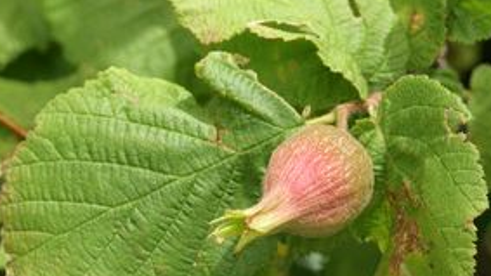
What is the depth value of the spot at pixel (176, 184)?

42.8 cm, roughly.

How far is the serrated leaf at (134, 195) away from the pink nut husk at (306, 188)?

Just about 4.3 cm.

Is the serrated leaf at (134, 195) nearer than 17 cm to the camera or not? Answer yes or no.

No.

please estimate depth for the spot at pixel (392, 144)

It's 43.0 cm away.

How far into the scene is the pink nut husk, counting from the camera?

Roughly 40.3 cm.

